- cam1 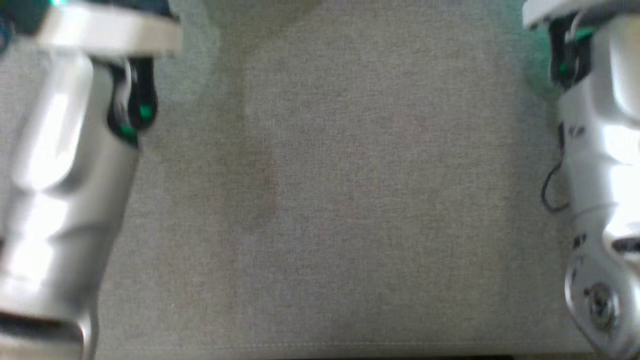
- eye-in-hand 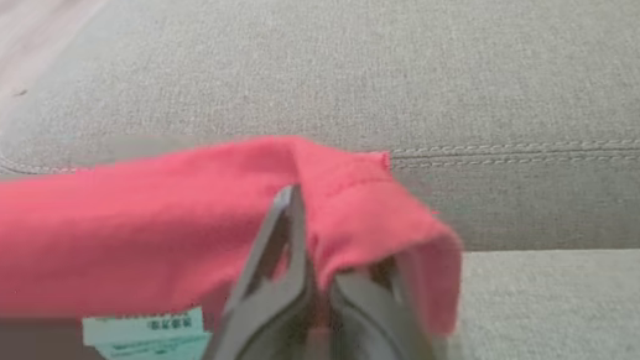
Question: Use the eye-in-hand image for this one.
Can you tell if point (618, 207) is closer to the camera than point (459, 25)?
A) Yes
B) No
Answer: A

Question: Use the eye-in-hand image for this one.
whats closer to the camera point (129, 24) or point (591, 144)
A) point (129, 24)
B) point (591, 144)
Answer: B

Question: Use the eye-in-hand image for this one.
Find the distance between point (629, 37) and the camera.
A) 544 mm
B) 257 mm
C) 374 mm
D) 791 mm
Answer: C

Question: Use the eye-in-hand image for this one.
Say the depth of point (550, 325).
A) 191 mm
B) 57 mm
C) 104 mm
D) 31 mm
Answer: A

